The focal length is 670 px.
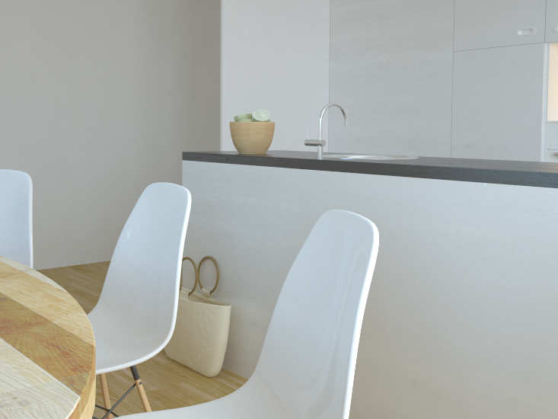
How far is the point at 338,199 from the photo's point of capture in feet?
7.89

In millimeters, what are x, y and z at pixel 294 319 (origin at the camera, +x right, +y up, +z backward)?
(34, -228, -1416)

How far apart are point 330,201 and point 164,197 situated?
2.29 feet

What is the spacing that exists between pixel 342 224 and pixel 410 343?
102cm

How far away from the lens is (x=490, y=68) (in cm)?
390

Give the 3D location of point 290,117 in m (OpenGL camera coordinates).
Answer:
(0.08, 0.65, -4.74)

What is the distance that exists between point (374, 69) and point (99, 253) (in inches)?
102

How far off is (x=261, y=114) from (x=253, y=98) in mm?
1579

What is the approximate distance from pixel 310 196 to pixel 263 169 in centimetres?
29

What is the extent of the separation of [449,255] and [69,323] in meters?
1.25

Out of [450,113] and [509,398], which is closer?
[509,398]

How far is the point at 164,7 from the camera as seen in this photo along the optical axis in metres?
5.53

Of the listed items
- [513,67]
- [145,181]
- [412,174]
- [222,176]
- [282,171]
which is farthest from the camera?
[145,181]

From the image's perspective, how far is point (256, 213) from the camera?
2.78 metres

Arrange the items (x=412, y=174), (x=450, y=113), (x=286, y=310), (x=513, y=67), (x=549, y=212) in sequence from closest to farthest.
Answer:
(x=286, y=310) < (x=549, y=212) < (x=412, y=174) < (x=513, y=67) < (x=450, y=113)

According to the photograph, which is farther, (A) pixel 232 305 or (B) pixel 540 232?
(A) pixel 232 305

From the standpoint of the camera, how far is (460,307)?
204 centimetres

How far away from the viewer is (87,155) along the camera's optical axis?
5239 mm

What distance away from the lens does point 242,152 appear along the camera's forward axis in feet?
9.86

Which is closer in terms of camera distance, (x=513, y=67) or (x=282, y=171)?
(x=282, y=171)

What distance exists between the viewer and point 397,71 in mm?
4440

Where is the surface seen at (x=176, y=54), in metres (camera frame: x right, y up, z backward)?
(-0.87, 1.31, -5.64)

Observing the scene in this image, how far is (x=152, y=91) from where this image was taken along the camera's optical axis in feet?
18.2
